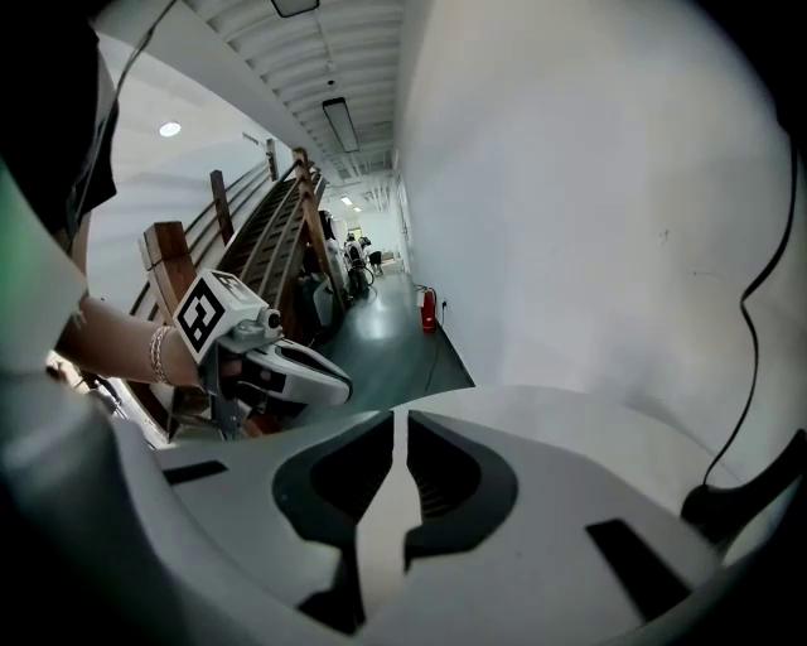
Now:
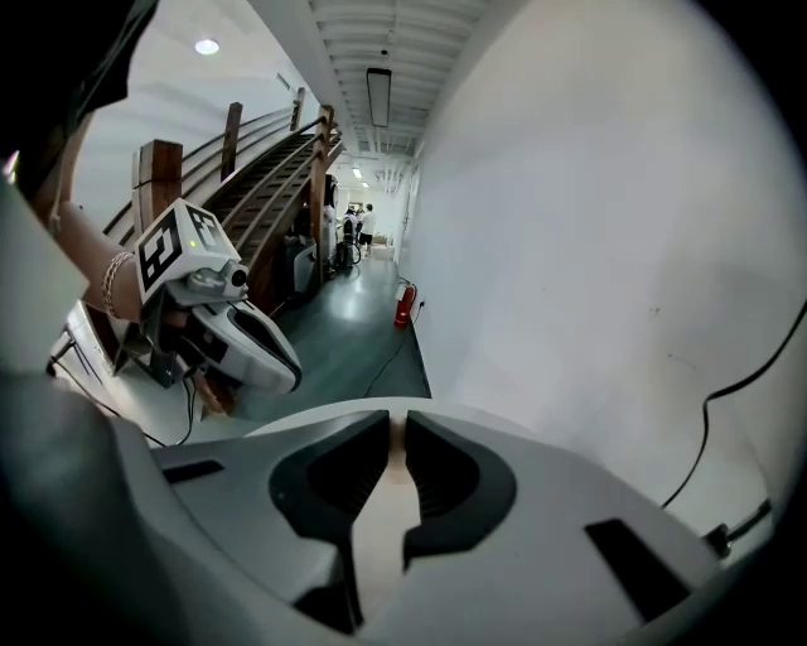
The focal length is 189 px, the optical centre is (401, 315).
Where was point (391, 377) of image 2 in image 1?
[434, 383]
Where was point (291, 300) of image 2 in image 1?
[321, 335]
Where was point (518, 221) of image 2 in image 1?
[507, 194]
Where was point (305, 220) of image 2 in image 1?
[313, 258]
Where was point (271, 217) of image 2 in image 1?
[281, 264]
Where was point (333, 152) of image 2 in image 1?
[318, 188]
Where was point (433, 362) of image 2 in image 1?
[470, 357]
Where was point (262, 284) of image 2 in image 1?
[289, 328]
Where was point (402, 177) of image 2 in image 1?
[389, 191]
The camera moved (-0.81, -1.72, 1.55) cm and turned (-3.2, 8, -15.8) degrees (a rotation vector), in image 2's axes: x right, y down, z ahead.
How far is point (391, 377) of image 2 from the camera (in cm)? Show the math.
In image 1: (434, 383)
Lens distortion: small
With the camera's turn undone = (434, 383) rotated by (3.2, -8, 15.8) degrees = (390, 374)
Parallax in y = 374 - 377 = -3 px, too small to triangulate
Depth ≈ 132.6 cm
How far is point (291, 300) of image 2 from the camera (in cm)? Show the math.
In image 1: (321, 335)
Lens distortion: too large to triangulate
Depth ≈ 187.1 cm
